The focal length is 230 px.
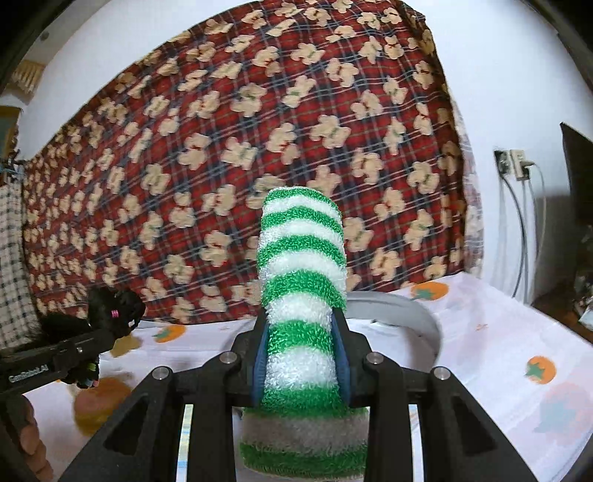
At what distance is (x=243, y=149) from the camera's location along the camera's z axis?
0.40 metres

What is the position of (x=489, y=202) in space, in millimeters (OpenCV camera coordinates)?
(505, -141, 437)

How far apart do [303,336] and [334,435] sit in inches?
1.77

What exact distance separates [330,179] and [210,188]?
0.778ft

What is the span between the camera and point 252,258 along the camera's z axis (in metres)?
0.46

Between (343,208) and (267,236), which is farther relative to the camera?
(343,208)

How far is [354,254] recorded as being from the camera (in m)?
0.47

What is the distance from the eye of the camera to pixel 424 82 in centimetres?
35.3

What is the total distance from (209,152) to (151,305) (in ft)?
1.32

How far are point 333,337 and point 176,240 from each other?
44.9 cm

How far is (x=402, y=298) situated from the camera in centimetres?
30.2

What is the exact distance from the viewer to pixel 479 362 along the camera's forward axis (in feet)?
0.64

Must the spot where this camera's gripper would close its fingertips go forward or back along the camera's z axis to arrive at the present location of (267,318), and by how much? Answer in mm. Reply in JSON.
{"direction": "back", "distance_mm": 23}

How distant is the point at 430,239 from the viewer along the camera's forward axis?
0.45 metres

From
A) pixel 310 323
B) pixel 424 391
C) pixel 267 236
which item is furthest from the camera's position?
pixel 267 236

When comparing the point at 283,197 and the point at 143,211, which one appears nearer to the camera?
the point at 283,197

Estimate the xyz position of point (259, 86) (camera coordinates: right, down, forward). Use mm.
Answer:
(-83, -350, 373)

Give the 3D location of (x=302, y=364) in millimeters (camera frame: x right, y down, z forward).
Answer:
(2, 43, 83)

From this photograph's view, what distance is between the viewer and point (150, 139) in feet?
1.28

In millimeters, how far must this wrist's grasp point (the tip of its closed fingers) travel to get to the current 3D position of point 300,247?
41

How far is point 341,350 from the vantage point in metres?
0.09

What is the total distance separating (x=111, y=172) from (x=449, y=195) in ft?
2.70

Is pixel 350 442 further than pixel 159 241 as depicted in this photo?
No

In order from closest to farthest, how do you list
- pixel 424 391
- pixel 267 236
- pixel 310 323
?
pixel 424 391, pixel 310 323, pixel 267 236

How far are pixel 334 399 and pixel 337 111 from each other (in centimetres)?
46.0

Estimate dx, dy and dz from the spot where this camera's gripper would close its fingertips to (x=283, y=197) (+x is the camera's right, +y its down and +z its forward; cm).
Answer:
(-1.3, -8.0, 3.7)

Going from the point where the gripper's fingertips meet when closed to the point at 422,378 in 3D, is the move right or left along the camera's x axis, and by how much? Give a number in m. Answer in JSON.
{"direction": "right", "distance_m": 0.046}
